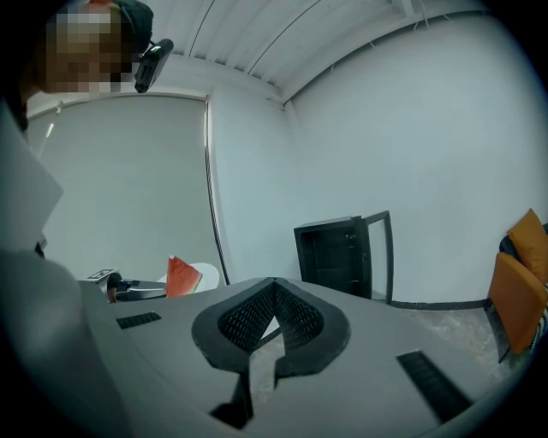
If I drew a straight line from the fridge at x=343, y=251 to the point at x=299, y=275, how long would it be (centimetres)? Digits only.
59.9
What's the z-distance of the fridge at x=343, y=251 from the camera (centimetres)? Digits only.
82.5
distance from camera to the point at x=360, y=123 (centimetres)? Digits only.
95.8
What's the depth of the point at x=327, y=254 in this frame (centimetres)? Digits only.
89.0
How far from the camera would you say the point at x=175, y=192 is (centimetres)? Digits only.
87.0
which one is more distant the point at x=176, y=165 or the point at x=299, y=275
point at x=299, y=275
Say how far the point at x=176, y=165 is from the point at x=175, y=192. Measure in centimetres. Digits only.
23.5
What's the distance from my viewpoint to the point at x=358, y=209 (centimetres)? Digits only.
113.5
